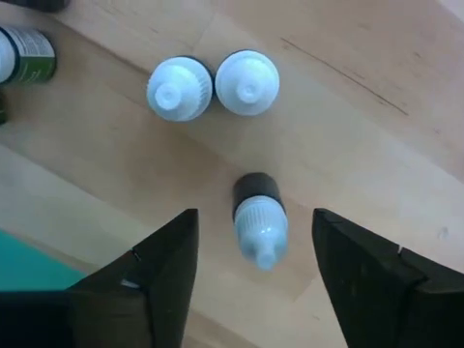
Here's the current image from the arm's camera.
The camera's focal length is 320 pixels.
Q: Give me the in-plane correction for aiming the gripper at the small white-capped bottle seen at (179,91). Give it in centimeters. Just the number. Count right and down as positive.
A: -2.3, -4.7
